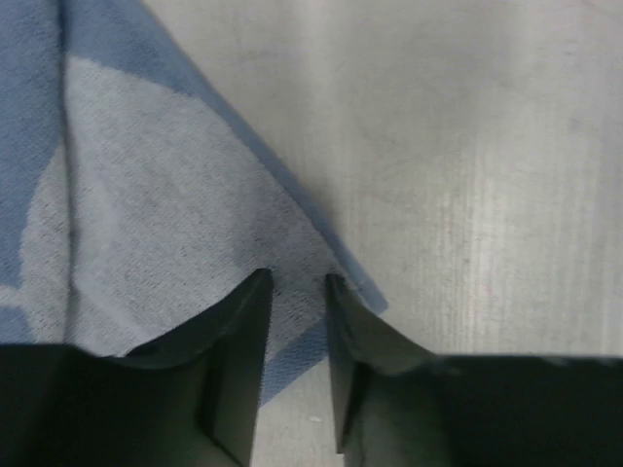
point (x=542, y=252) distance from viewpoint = 14.2 cm
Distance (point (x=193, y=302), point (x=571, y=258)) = 14.9 cm
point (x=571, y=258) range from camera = 14.1 cm
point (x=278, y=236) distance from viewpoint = 15.0 cm
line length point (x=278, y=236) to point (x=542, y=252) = 10.0 cm
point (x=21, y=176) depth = 15.5 cm
